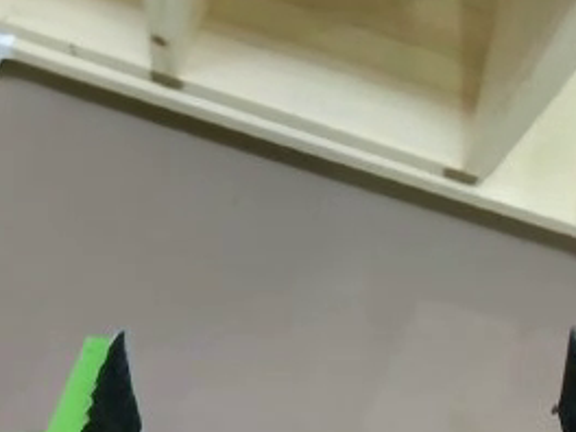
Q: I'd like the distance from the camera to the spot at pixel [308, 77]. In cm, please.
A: 48.0 cm
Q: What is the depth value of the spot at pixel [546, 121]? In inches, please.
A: 20.2 in
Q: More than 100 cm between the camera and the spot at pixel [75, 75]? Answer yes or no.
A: no
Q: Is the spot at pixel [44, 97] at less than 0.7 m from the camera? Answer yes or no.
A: yes
